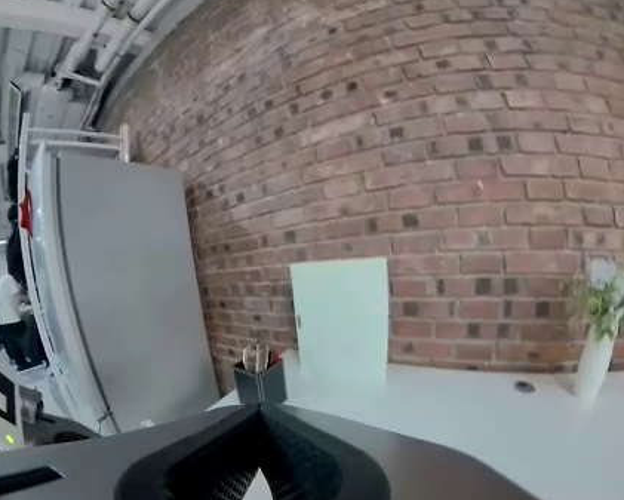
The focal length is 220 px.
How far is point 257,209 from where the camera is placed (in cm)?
76.7

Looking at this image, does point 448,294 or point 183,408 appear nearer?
point 448,294

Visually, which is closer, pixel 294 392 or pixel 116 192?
pixel 294 392

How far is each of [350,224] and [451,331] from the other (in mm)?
404

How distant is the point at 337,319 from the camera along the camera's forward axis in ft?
1.782

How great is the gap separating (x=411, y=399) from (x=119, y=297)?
85.8 centimetres

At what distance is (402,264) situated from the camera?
60.2 cm

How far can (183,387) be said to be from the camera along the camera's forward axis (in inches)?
26.31

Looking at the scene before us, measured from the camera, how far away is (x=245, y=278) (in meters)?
0.810

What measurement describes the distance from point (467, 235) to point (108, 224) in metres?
1.006

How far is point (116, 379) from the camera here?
44.7 centimetres

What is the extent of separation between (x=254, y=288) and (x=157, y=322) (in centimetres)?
37.5

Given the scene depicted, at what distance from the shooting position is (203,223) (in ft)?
2.871

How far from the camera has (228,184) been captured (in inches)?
31.78

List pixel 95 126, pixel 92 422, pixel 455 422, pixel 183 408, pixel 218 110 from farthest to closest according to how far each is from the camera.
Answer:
pixel 95 126, pixel 218 110, pixel 183 408, pixel 92 422, pixel 455 422

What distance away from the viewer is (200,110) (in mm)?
839

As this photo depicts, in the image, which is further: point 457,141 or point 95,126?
point 95,126

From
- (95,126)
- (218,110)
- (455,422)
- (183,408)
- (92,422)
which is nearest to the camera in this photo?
(455,422)

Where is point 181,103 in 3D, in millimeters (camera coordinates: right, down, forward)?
(-577, -727, 883)

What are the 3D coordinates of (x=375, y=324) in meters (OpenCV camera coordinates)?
(0.154, 0.169, 0.508)

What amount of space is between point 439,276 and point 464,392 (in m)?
0.292

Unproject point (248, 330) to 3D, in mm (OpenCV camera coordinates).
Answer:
(-249, 316, 822)

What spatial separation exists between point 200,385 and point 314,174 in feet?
3.027
